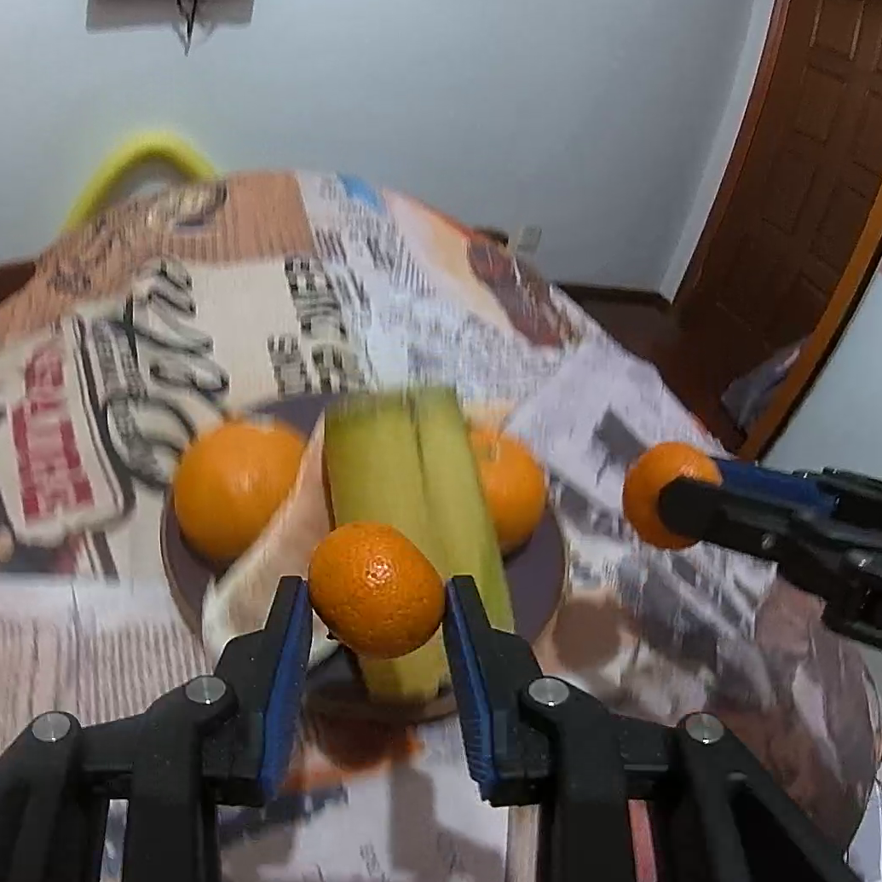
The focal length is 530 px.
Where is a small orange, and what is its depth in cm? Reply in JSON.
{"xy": [375, 588], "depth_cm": 10.8}
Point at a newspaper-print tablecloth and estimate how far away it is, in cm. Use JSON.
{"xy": [38, 507], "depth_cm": 21.6}
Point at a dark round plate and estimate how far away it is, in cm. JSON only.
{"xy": [541, 584], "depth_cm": 23.3}
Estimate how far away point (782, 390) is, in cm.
107.1
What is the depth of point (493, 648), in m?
0.090
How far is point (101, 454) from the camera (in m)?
0.262
